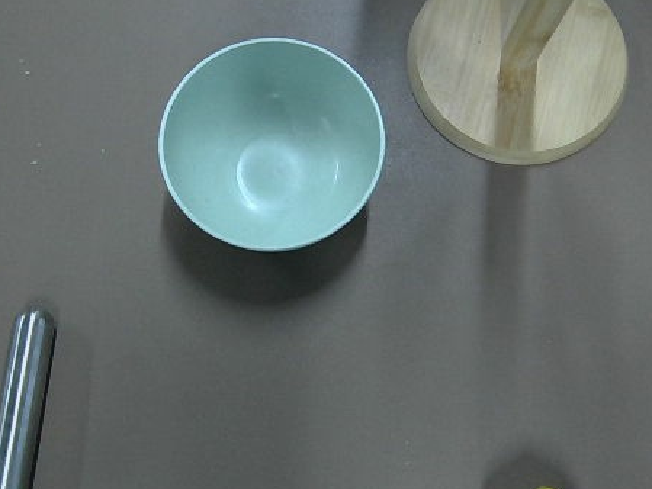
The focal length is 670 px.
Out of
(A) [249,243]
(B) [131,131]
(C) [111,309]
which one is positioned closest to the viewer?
(A) [249,243]

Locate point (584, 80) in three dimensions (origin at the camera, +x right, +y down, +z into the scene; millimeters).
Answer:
(174, -110, 459)

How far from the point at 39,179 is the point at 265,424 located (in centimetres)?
22.3

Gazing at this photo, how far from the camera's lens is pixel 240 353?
422mm

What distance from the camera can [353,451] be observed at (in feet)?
1.338

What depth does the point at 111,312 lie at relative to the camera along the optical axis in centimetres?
42.8

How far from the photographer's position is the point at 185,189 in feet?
1.324

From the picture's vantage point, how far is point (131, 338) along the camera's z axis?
424 mm

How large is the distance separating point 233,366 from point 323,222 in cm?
10.7

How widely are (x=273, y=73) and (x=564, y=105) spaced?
194 millimetres

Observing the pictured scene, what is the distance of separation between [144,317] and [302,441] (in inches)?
5.04

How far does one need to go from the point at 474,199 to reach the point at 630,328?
128 mm

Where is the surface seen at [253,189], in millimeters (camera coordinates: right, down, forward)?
(-48, -36, 442)

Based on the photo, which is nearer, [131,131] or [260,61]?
[260,61]

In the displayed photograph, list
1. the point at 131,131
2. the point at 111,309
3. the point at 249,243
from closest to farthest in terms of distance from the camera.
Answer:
the point at 249,243
the point at 111,309
the point at 131,131

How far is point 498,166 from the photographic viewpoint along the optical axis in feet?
1.494

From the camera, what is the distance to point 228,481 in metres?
0.403

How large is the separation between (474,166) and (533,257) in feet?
0.238

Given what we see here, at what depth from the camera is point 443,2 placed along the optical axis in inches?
18.64

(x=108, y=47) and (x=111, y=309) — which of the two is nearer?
(x=111, y=309)

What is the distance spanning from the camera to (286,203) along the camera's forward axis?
44.0 cm

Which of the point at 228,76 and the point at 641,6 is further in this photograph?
the point at 641,6

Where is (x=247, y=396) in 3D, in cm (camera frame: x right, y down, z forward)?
(-4.9, 9.5, 41.5)
